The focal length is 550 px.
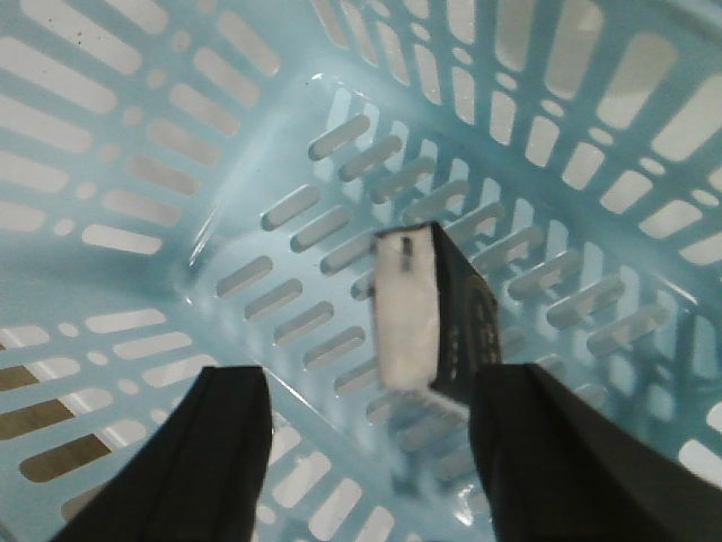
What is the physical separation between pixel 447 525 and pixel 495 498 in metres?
0.205

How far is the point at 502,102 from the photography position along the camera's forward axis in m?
0.219

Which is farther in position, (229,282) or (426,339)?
(229,282)

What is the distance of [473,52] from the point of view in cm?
19.8

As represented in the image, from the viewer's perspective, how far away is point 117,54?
213 millimetres

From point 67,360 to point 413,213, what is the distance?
17.4cm

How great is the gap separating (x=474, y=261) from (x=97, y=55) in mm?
189

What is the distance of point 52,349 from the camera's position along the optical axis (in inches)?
8.83

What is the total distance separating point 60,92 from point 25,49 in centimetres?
2.1

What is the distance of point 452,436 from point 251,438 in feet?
0.663

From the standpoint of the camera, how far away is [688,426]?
0.793 feet

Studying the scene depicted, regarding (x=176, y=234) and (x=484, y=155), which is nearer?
(x=484, y=155)

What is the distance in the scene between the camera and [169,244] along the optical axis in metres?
0.304

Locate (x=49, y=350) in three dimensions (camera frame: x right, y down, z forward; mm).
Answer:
(-122, 37, 222)

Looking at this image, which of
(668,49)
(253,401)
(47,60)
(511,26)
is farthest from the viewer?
(47,60)

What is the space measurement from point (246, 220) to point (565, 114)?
18.3 cm

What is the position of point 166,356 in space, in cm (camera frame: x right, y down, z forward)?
(-9.4, 4.8, 27.4)

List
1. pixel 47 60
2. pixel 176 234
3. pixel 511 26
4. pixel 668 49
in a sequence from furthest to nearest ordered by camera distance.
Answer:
pixel 176 234, pixel 47 60, pixel 511 26, pixel 668 49

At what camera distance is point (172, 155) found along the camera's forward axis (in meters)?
0.268

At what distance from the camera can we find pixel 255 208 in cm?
31.5

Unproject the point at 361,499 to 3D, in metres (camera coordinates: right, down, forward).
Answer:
(0.002, 0.117, 0.271)

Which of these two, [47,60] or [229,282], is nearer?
[47,60]

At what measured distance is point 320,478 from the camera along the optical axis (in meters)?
0.264
